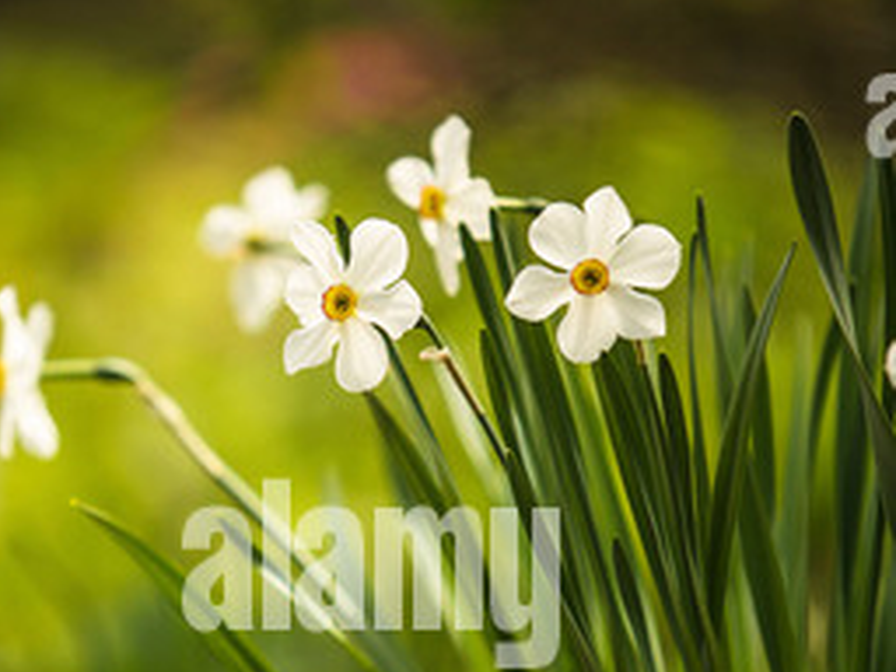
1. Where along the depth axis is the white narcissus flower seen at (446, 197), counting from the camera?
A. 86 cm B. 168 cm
A
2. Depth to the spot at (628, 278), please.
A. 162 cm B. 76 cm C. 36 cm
B
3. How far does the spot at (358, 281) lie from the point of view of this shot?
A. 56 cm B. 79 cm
B
